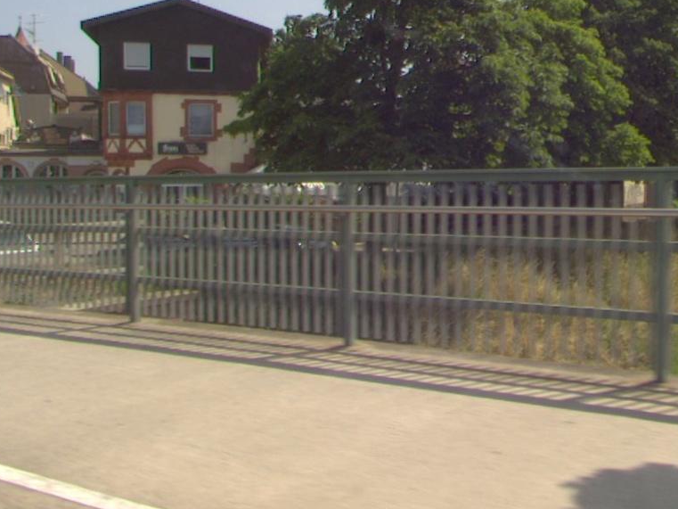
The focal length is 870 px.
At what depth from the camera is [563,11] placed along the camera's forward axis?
32.4 metres

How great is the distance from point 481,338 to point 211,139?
25663 millimetres

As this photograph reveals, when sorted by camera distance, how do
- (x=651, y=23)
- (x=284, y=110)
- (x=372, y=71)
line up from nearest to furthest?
(x=372, y=71)
(x=284, y=110)
(x=651, y=23)

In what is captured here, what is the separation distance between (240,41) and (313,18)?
60.1ft

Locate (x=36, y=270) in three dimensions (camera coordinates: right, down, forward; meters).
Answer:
(-2.92, 0.13, 9.31)

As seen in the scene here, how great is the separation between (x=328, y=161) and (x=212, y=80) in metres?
24.8

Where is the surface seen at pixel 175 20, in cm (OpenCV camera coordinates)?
(-824, -1161, 4639)

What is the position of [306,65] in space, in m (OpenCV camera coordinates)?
(-0.91, -5.47, 26.52)

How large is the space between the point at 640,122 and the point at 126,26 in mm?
26154

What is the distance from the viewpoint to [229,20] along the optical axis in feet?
152

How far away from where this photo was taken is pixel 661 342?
2802cm

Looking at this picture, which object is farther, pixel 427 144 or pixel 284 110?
pixel 284 110

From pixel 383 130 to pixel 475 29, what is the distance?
3.61 meters

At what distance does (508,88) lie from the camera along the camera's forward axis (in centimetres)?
2270

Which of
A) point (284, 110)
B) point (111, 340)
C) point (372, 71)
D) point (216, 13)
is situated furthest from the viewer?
point (216, 13)

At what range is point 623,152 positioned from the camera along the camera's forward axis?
32.8 metres

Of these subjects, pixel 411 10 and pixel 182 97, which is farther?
pixel 182 97

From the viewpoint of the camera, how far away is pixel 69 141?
175ft

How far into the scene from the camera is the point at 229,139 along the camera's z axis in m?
47.4

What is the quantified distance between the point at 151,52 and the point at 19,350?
41069mm

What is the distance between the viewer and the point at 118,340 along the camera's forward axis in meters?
7.69

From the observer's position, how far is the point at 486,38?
22.8 meters

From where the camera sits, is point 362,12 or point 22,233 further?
point 362,12
